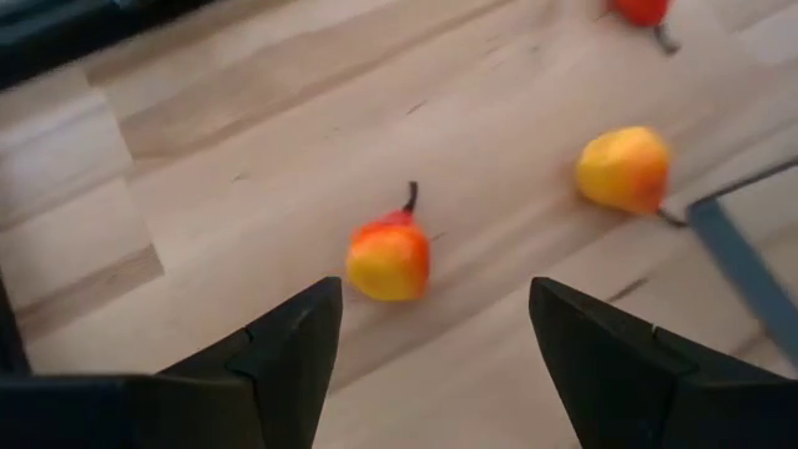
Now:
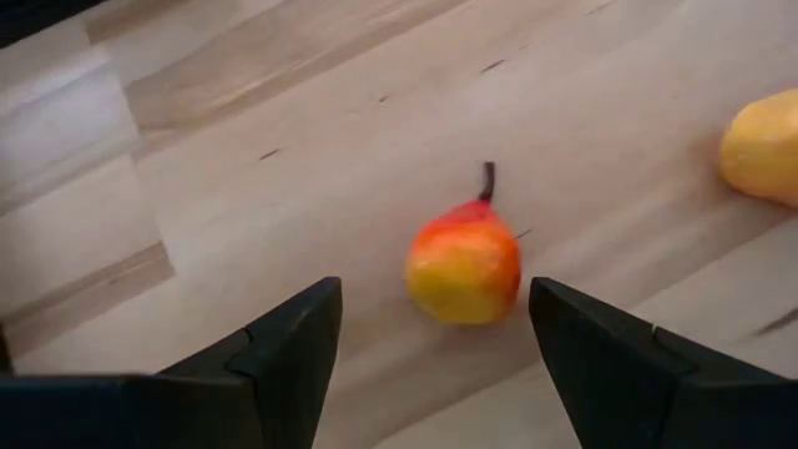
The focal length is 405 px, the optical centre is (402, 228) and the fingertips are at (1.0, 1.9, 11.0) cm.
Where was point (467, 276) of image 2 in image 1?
[393, 265]
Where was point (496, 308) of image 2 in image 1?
[415, 288]
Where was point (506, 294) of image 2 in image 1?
[421, 278]
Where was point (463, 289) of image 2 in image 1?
[390, 275]
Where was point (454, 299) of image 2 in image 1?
[383, 283]
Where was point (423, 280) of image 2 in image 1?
[359, 269]
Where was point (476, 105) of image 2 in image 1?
[405, 138]
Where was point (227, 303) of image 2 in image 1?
[209, 295]
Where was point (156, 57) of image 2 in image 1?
[147, 98]
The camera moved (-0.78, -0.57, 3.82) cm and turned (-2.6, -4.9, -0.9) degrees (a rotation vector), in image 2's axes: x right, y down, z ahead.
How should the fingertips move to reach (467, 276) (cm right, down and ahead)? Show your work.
Same point in image 1: (393, 265)
Lens distortion: small
Corrected for the turn = (393, 265) rotated by (2.6, 4.9, 0.9) degrees = (427, 247)
Parallax in x = 427 - 467 = -40 px
Pixels from centre = 427 - 402 = 25 px
Depth = (focal length * move right - pixels from centre * move ahead) / parallax = (405 * (-0.78) - 25 * 3.82) / (-40) = (-315.9 - 95.5) / (-40) = -411.4 / (-40) = 10.3 cm
Right of the camera = (x - centre x) * depth / focal length = (467 - 402) * 10.3 / 405 = 1.7 cm
Down from the camera = (y - centre y) * depth / focal length = (276 - 228) * 10.3 / 405 = 1.2 cm
Offset = (right, down, depth) - fingertips = (1.7, 1.2, 10.3) - (1.0, 1.9, 11.0) = (0.7, -0.7, -0.7) cm
If I closed now, would that point be between the fingertips? yes
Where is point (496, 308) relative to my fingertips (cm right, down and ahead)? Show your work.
Same point in image 1: (415, 288)
Lens distortion: small
Corrected for the turn = (415, 288) rotated by (2.6, 4.9, 0.9) degrees = (449, 270)
Parallax in x = 449 - 496 = -47 px
Pixels from centre = 449 - 402 = 47 px
Depth = (focal length * move right - pixels from centre * move ahead) / parallax = (405 * (-0.78) - 47 * 3.82) / (-47) = (-315.9 - 179.54) / (-47) = -495.44 / (-47) = 10.5 cm
Right of the camera = (x - centre x) * depth / focal length = (496 - 402) * 10.5 / 405 = 2.4 cm
Down from the camera = (y - centre y) * depth / focal length = (308 - 228) * 10.5 / 405 = 2.1 cm
Offset = (right, down, depth) - fingertips = (2.4, 2.1, 10.5) - (1.0, 1.9, 11.0) = (1.4, 0.2, -0.5) cm
If I closed now, would that point be between the fingertips? yes
